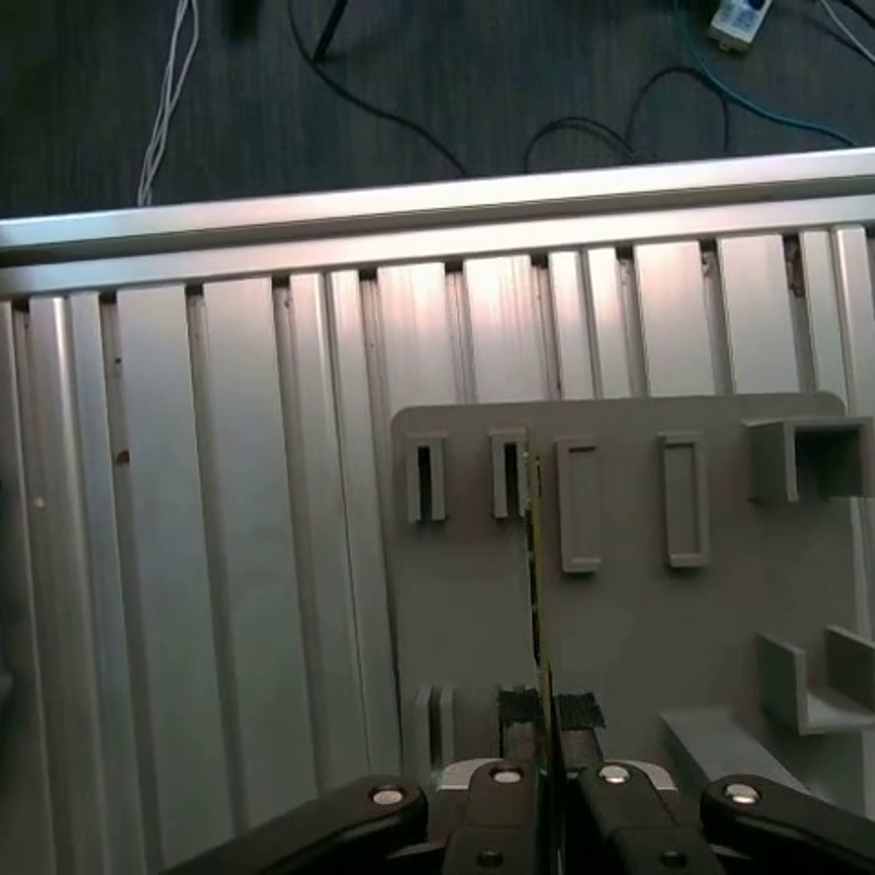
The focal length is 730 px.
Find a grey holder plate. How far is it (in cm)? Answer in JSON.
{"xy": [649, 640], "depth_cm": 32.3}
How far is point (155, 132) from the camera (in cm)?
117.2
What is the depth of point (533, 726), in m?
0.142
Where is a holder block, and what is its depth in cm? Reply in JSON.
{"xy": [576, 502], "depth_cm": 31.4}
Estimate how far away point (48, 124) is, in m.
1.176
